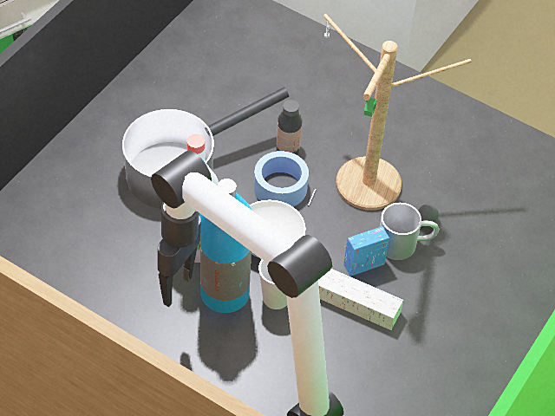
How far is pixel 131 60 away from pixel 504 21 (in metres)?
1.550

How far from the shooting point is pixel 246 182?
253.0 cm

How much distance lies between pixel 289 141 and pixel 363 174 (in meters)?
0.157

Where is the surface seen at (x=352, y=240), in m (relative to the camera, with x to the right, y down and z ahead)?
(0.134, 0.058, 2.352)

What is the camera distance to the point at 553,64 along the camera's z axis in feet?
12.441

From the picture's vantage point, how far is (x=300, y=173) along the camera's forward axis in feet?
8.227

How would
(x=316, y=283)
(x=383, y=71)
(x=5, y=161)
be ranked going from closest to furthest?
(x=316, y=283) → (x=383, y=71) → (x=5, y=161)

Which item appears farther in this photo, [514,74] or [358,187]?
[514,74]

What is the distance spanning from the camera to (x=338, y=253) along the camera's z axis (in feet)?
7.999

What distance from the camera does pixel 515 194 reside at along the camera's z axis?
253.9cm

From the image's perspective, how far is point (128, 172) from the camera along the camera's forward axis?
2459mm

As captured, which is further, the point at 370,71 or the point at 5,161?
the point at 370,71

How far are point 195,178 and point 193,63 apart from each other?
0.828 meters

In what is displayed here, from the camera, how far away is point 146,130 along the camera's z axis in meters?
2.529

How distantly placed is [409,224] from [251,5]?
0.666m

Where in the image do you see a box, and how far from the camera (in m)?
(366,250), 2.361 m

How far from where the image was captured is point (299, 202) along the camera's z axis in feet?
8.212

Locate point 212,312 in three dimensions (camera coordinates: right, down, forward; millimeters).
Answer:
(-115, 186, 2349)

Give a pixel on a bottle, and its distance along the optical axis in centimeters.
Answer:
(289, 128), 250.0 centimeters
